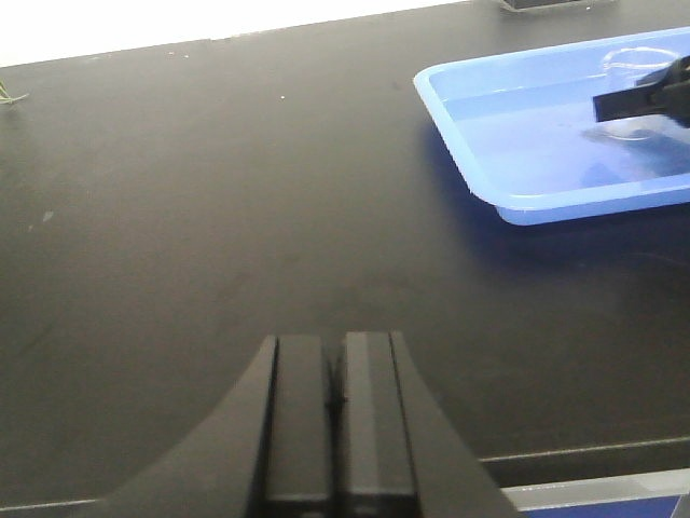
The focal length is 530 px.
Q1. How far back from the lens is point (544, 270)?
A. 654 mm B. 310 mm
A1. B

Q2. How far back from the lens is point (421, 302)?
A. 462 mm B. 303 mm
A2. B

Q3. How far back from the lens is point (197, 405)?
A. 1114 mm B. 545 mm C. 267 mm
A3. C

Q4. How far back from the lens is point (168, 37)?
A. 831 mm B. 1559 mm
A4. A

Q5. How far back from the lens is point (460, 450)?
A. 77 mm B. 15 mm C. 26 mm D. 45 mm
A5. A

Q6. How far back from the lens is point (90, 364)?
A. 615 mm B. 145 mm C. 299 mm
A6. C

